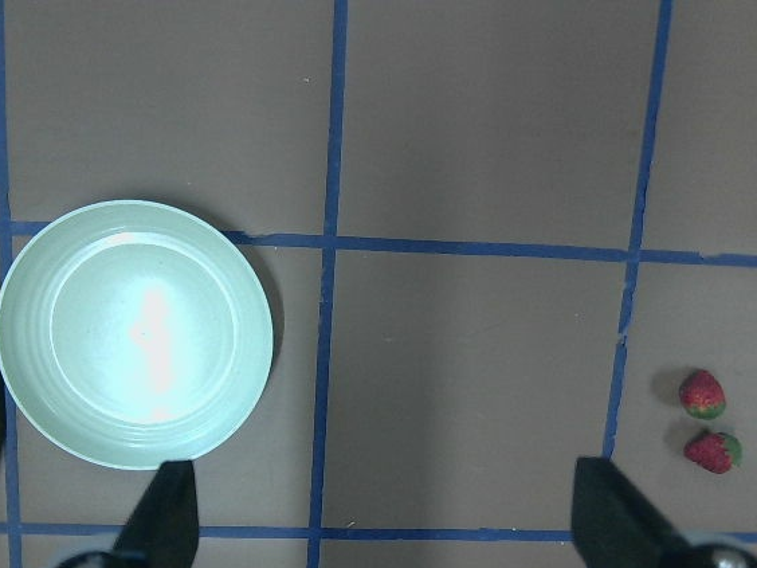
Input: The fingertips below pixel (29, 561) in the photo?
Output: No.
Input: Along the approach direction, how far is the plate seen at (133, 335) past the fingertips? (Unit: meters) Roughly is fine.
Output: About 0.30 m.
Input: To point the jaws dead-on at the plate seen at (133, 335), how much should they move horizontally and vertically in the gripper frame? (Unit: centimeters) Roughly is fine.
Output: Move 17 cm left and 4 cm down.
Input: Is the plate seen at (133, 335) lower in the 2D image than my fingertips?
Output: No.
